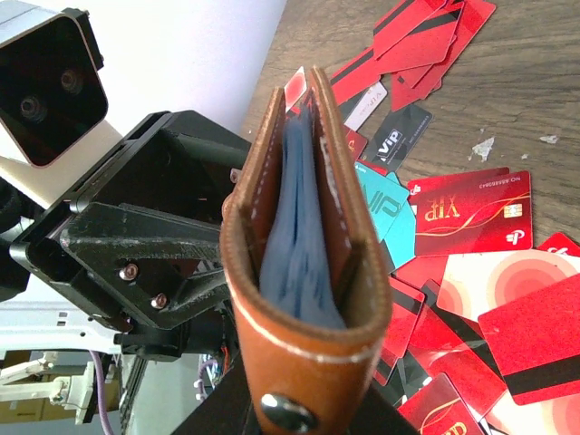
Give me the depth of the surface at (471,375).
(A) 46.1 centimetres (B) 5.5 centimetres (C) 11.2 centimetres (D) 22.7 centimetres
D
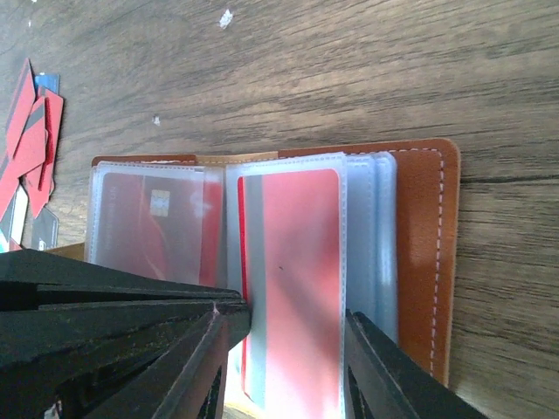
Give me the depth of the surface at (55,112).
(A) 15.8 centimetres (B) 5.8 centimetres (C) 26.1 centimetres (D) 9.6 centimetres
C
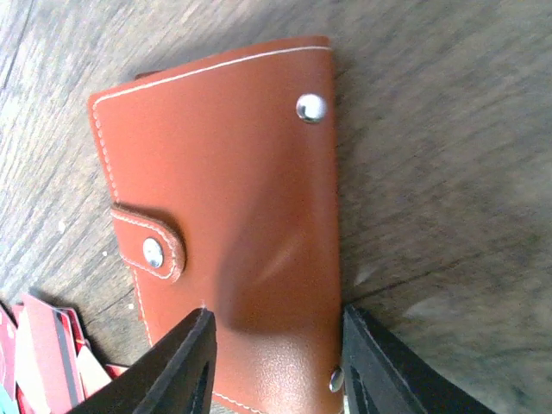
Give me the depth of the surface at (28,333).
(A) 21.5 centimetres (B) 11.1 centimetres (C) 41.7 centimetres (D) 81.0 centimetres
A
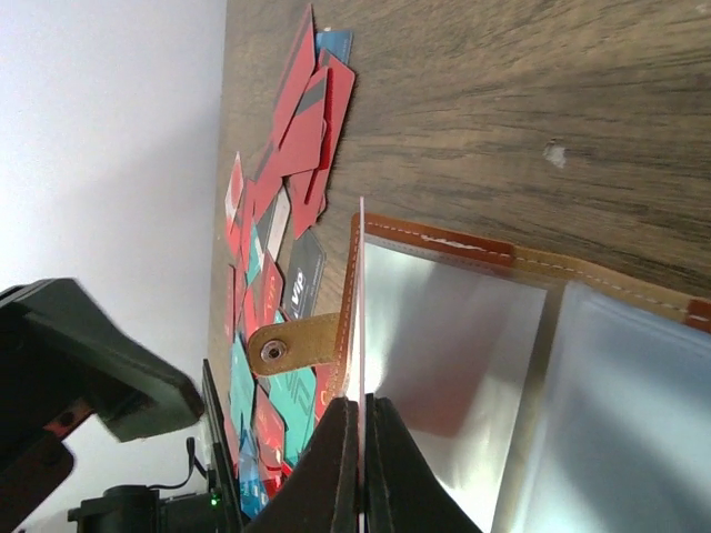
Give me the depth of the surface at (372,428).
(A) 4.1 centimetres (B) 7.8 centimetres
B
